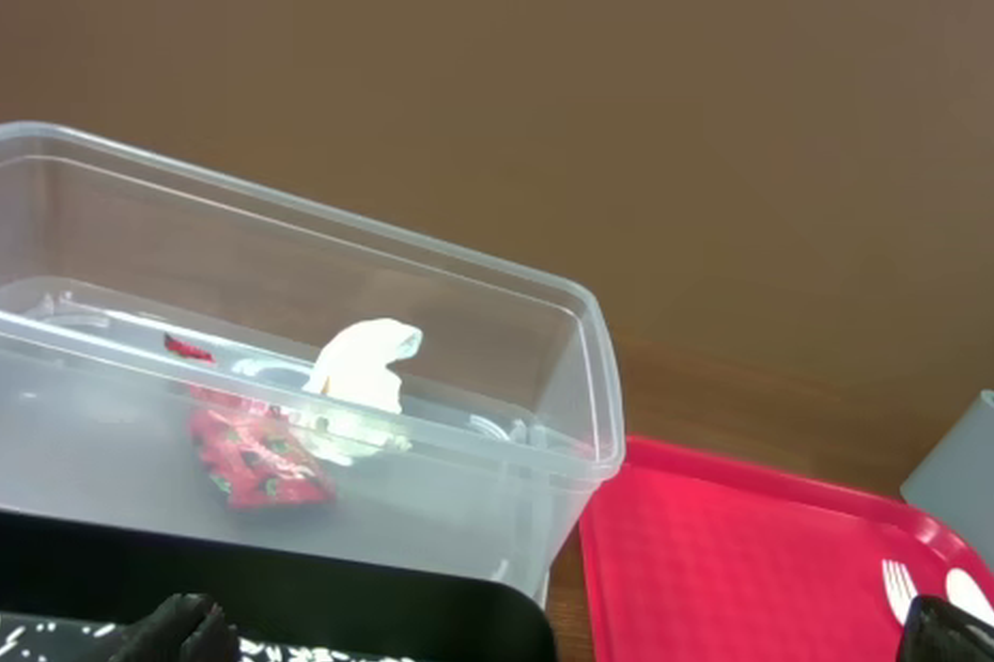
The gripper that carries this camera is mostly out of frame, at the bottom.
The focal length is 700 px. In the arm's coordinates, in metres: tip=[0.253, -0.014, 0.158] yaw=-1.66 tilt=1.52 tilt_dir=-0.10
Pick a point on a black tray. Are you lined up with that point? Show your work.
Black tray: pixel (99, 577)
Where the gripper would land if lowered vertically: below the picture
Error right in the picture ~ -0.124 m
Error up in the picture ~ 0.112 m
Picture right, in the arm's axes = (cos(yaw), sin(yaw)) = (cos(-1.66), sin(-1.66)) = (-0.089, -0.996)
Picture up, in the arm's axes = (-sin(yaw), cos(yaw)) = (0.996, -0.089)
Move = error right * picture right + error up * picture up = -0.124 * (-0.089, -0.996) + 0.112 * (0.996, -0.089) = (0.123, 0.114) m
New position = tip + move = (0.253, -0.014) + (0.123, 0.114) = (0.376, 0.100) m
Distance to move = sqrt(0.123**2 + 0.114**2) = 0.168 m
Lined up (within 0.02 m)? 0.168 >= 0.02, so no
